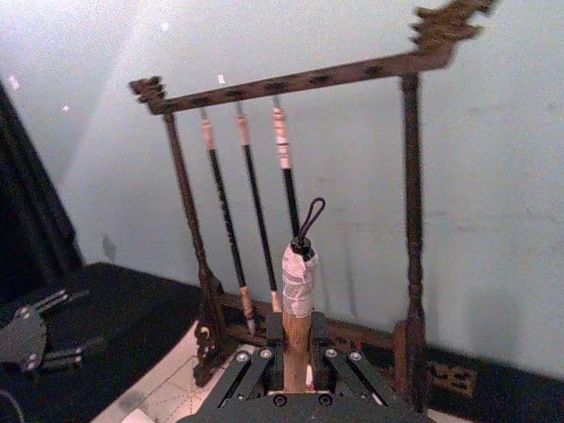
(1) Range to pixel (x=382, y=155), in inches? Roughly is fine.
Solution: about 15 in
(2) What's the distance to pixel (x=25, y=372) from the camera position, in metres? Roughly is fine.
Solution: about 0.35 m
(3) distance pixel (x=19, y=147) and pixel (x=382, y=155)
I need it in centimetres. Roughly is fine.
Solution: about 88 cm
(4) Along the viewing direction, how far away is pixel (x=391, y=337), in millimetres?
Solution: about 320 mm
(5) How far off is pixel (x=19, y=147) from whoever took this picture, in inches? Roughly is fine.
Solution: about 33 in
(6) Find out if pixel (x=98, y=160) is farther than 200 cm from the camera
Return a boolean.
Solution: false
